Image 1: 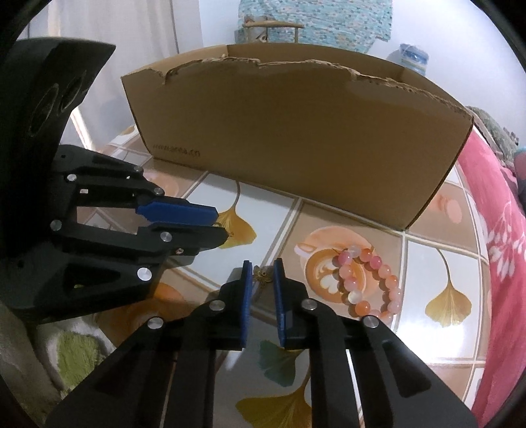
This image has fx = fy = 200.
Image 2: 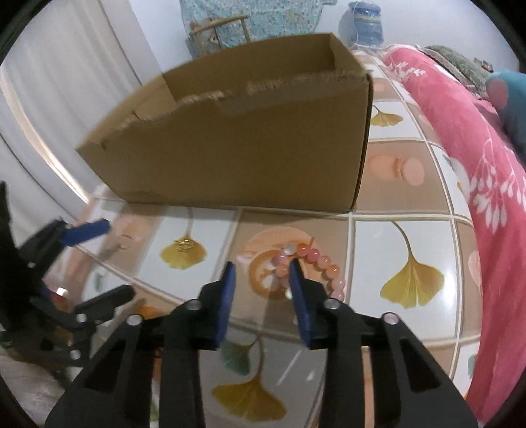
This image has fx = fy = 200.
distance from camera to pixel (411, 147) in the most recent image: 162 mm
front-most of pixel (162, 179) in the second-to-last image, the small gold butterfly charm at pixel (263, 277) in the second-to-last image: the small gold butterfly charm at pixel (263, 277) in the second-to-last image
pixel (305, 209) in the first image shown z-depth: 162 mm
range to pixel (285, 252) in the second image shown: 151 mm
